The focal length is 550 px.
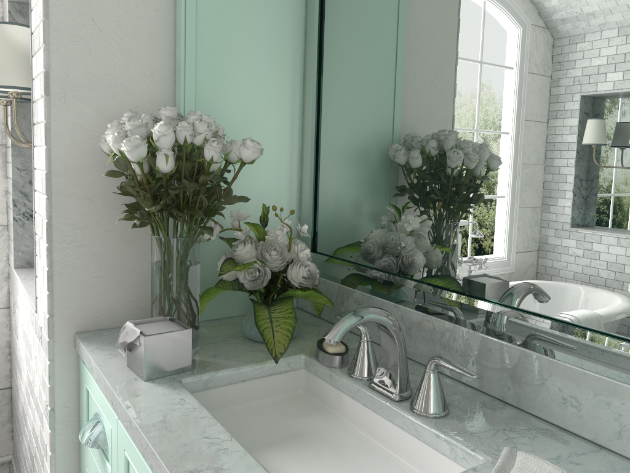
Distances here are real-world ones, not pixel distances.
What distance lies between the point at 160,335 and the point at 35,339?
0.75m

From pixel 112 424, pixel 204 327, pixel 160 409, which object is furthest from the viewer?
pixel 204 327

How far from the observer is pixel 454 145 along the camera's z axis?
51.5 inches

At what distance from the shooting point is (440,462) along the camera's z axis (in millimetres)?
1056

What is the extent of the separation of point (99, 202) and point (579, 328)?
127 centimetres

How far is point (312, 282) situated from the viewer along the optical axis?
59.1 inches

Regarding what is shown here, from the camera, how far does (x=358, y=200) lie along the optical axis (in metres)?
1.62

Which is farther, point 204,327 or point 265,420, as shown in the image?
point 204,327

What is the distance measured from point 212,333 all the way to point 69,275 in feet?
1.43

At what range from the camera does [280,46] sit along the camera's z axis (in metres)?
1.77

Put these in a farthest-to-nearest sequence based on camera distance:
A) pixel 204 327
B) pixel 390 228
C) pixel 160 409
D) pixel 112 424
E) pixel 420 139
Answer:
pixel 204 327 > pixel 390 228 > pixel 420 139 > pixel 112 424 > pixel 160 409

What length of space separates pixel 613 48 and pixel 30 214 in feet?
7.23

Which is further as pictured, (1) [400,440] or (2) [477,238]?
(2) [477,238]

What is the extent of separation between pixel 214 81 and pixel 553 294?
112 cm

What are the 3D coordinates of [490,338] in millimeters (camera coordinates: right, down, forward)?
(393, 279, 1220)

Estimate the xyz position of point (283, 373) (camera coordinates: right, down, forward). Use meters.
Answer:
(-0.08, 0.42, 1.43)

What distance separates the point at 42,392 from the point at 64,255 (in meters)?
0.46

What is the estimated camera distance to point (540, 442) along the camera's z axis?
3.37 feet

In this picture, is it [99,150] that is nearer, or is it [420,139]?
[420,139]

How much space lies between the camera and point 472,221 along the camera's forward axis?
127cm

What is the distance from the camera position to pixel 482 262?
1249 millimetres

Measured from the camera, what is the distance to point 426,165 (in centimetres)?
139

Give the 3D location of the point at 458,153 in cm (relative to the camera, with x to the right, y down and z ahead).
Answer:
(34, -14, 130)
